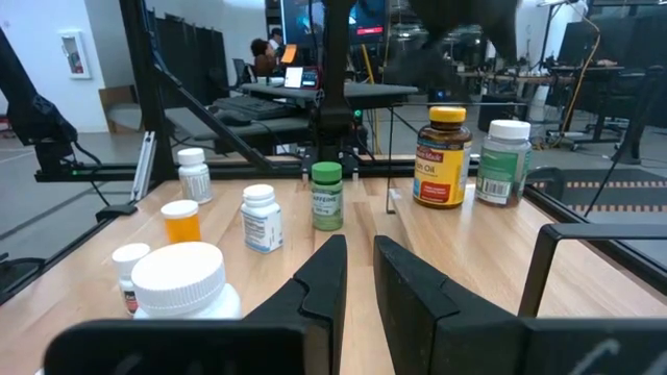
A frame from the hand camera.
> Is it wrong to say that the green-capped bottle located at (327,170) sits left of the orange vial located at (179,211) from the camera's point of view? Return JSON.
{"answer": "yes"}
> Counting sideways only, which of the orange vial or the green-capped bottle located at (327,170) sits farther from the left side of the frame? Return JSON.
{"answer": "the green-capped bottle"}
